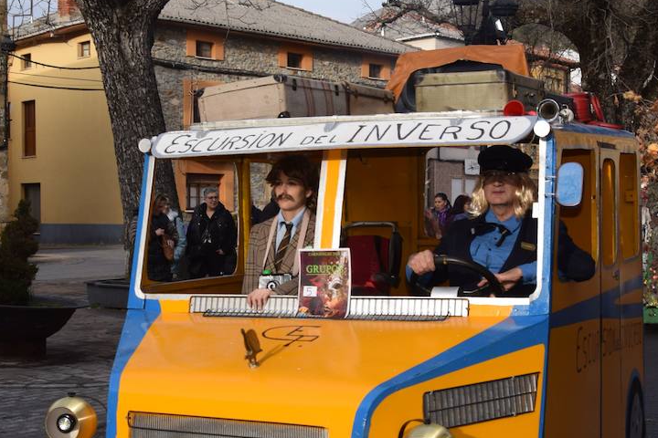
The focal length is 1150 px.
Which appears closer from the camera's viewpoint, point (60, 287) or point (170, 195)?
point (170, 195)

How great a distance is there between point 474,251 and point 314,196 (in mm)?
802

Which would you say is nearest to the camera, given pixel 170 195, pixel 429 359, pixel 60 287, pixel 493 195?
pixel 429 359

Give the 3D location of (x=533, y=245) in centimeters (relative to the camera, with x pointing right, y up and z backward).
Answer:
(91, -12, -510)

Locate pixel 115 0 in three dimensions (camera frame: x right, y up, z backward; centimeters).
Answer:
(-285, 292, -1546)

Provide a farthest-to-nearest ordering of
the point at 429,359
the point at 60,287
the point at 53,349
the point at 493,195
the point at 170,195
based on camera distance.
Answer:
the point at 60,287 → the point at 170,195 → the point at 53,349 → the point at 493,195 → the point at 429,359

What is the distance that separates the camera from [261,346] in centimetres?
475

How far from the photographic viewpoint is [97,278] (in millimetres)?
24900

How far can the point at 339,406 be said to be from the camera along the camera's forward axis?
414cm

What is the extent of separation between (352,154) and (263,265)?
77 cm

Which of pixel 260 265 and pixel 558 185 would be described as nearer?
pixel 558 185

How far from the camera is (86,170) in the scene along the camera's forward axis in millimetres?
44046

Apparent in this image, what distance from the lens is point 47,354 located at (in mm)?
12412

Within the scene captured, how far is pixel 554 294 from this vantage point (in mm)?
4879

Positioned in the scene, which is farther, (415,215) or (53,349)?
(53,349)

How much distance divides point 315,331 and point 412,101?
3.55 m

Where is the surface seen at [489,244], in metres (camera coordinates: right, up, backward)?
(0.75, -0.12, -5.36)

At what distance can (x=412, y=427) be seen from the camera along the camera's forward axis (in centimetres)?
421

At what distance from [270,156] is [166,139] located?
53cm

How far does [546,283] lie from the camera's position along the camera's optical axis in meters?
4.85

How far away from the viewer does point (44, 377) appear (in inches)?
427

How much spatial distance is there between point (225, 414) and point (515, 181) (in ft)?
6.29

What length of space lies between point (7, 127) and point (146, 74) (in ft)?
69.8
